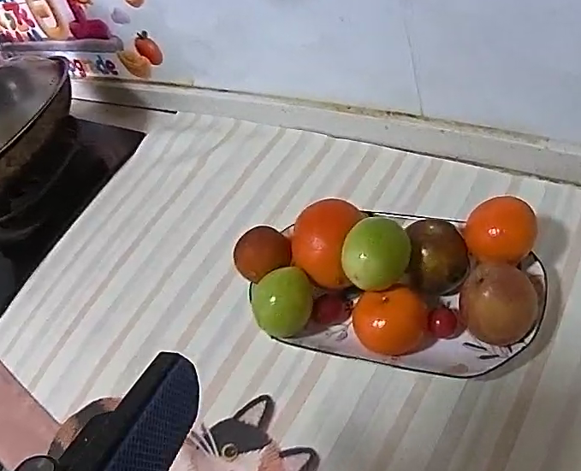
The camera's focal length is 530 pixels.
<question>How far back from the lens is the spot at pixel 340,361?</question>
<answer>The spot at pixel 340,361 sits about 47.4 centimeters away.</answer>
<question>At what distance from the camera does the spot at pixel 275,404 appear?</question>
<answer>Its depth is about 46.7 centimeters.</answer>
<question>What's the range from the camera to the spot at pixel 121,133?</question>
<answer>Around 86.4 centimeters.</answer>
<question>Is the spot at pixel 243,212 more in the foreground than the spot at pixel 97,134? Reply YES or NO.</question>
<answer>YES</answer>
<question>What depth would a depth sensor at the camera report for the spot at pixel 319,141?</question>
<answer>Approximately 67.9 centimeters.</answer>
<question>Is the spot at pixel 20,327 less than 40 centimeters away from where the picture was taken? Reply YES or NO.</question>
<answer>NO</answer>
